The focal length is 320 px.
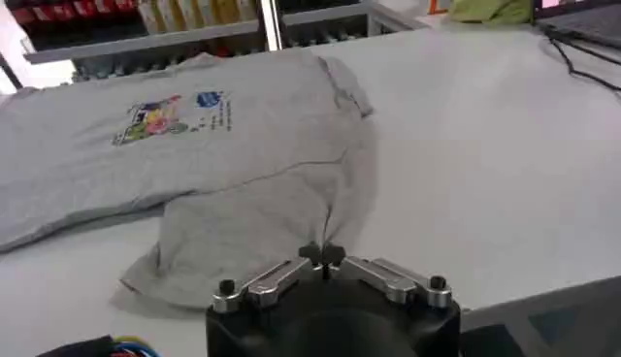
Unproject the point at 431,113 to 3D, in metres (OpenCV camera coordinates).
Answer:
(0.141, -0.085, 0.385)

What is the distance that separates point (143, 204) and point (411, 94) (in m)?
0.349

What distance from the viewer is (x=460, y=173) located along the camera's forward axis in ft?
0.966

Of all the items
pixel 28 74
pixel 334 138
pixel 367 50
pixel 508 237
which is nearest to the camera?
pixel 508 237

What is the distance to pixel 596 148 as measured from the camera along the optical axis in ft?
0.993

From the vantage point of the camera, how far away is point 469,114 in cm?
37.4

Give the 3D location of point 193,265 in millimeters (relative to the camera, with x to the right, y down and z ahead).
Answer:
(-88, 59, 235)

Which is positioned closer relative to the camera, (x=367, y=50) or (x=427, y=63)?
(x=427, y=63)

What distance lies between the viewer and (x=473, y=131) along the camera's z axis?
0.347 meters

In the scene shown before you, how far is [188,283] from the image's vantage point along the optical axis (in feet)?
0.732

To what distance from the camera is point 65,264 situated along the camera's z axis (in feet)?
0.829

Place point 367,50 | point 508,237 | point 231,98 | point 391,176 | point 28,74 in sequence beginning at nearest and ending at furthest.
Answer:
point 508,237, point 391,176, point 231,98, point 367,50, point 28,74

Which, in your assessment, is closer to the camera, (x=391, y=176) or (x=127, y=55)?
(x=391, y=176)

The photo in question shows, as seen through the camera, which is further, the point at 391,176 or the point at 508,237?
the point at 391,176

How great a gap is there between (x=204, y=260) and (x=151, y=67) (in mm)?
1468

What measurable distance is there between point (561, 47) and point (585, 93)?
0.574 feet

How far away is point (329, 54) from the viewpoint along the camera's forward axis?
1.944 ft

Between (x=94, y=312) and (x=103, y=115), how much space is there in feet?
1.190

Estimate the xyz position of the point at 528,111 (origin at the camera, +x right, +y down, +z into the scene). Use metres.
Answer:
(0.248, -0.085, 0.369)

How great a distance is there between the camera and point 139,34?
122.3 cm

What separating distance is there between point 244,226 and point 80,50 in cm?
136.7

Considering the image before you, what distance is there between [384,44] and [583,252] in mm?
512

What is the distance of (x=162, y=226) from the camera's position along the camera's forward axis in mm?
270
